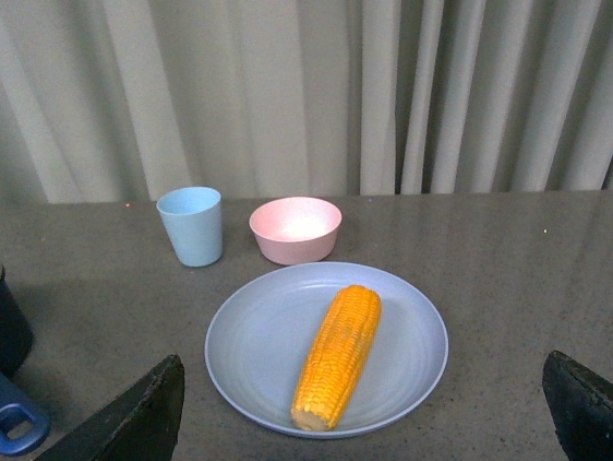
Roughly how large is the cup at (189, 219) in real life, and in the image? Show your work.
Actual span ≈ 10.1 cm
Opposite edges: (188, 187), (191, 265)
Span in pixels = √((191 − 188)² + (265 − 187)²) = 78 px
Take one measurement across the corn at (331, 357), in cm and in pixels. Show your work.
Actual span ≈ 4.6 cm
Opposite edges: (311, 349), (362, 370)
Span in pixels = √((362 − 311)² + (370 − 349)²) = 55 px
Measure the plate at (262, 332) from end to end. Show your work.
Actual span ≈ 21.4 cm
Opposite edges: (205, 350), (447, 350)
Span in pixels = 447 − 205 = 242 px
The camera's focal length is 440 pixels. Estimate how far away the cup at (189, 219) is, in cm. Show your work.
Distance = focal length × actual span / span in pixels = 440 × 10.1 / 78 = 57.0 cm
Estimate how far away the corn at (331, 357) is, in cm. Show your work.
Distance = focal length × actual span / span in pixels = 440 × 4.6 / 55 = 36.8 cm
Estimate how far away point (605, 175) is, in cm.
71.6
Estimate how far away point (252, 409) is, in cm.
34.9
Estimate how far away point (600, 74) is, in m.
0.63
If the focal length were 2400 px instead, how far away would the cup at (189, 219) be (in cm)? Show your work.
Distance = focal length × actual span / span in pixels = 2400 × 10.1 / 78 = 310.8 cm
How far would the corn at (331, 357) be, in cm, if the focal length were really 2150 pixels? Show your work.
Distance = focal length × actual span / span in pixels = 2150 × 4.6 / 55 = 179.8 cm
